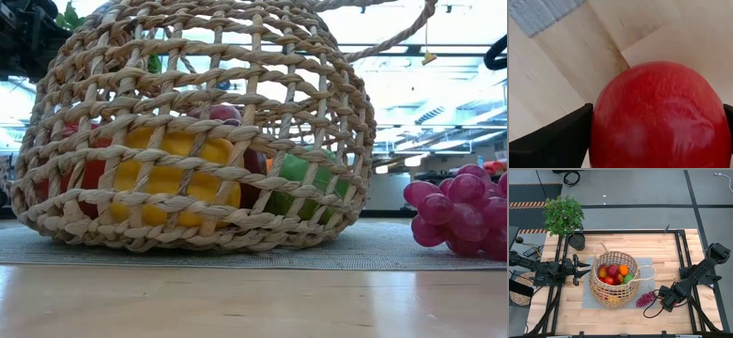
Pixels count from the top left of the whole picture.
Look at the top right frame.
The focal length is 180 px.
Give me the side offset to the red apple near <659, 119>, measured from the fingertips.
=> 0.4cm left
